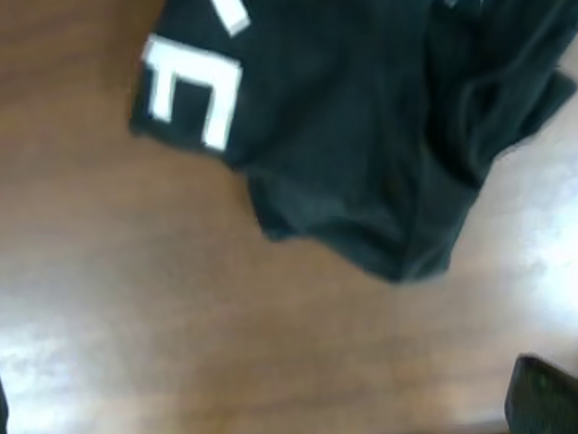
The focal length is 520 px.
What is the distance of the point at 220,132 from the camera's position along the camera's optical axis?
0.885ft

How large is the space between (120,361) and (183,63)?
0.223m

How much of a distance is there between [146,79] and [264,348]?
0.202 metres

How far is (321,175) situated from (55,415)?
28.1cm

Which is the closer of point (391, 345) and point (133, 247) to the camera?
point (133, 247)

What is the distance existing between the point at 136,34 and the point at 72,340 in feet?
0.706

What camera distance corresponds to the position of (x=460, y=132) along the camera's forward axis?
24.1cm

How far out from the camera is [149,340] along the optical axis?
0.364 m

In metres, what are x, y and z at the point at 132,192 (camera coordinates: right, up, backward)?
(-0.101, 0.015, -0.328)

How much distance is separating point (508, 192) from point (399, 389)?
16.0 cm

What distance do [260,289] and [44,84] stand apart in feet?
0.619

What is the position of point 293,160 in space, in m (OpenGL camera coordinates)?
(0.002, 0.029, -0.267)

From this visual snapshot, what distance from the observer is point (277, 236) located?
0.314m

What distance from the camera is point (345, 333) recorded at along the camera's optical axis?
1.203 feet

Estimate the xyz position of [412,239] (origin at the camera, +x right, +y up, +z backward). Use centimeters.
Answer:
(6.1, -1.1, -26.4)

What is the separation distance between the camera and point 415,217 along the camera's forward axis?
10.17 inches

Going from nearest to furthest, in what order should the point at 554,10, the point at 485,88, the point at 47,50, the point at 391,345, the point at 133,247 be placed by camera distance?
the point at 554,10
the point at 485,88
the point at 47,50
the point at 133,247
the point at 391,345

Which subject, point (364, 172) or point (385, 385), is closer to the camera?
point (364, 172)

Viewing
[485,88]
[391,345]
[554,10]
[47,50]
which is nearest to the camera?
[554,10]

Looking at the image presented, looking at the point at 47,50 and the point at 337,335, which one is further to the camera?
the point at 337,335

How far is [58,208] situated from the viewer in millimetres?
330

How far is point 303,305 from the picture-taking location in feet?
1.175

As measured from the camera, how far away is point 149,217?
33.4 centimetres
